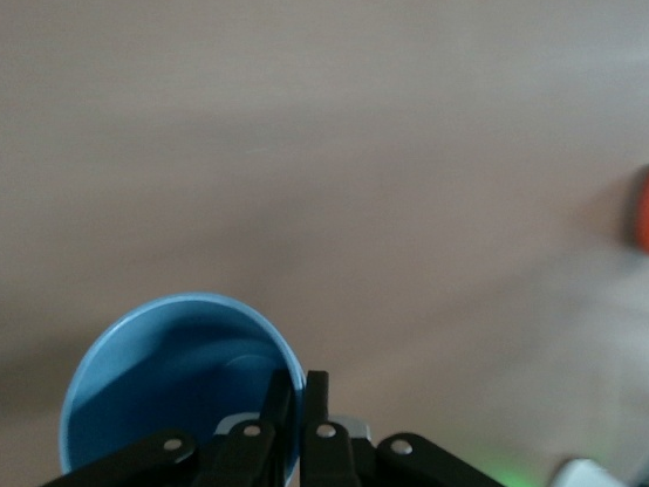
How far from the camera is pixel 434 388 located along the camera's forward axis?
0.56m

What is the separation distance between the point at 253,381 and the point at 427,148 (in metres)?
0.33

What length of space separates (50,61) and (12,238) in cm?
11.6

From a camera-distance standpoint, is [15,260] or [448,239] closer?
[15,260]

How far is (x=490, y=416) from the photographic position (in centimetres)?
64.2

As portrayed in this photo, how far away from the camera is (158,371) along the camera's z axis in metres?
0.18

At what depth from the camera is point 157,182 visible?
33.8 centimetres

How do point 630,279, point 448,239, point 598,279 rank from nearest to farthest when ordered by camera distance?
point 448,239, point 598,279, point 630,279

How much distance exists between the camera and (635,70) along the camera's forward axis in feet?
2.35

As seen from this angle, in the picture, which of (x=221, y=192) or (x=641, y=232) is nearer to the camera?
(x=221, y=192)

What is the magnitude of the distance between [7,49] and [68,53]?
0.03 meters

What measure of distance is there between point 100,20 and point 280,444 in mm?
301

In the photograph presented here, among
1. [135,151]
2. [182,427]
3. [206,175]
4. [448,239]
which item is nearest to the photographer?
[182,427]

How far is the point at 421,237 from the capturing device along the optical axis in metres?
0.50

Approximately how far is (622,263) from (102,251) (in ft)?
2.78

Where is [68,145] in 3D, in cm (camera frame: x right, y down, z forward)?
(-17.1, -6.5, 30.2)

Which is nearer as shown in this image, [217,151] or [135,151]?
[135,151]

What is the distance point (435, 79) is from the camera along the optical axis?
47.6 centimetres

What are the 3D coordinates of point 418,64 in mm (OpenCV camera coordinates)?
(96, -182, 460)

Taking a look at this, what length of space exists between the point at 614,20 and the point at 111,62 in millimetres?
700

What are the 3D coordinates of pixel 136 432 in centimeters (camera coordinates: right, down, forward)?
(-7.3, 7.4, 17.6)

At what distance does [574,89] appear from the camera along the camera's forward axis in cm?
62.7

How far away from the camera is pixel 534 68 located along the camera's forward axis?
568 mm
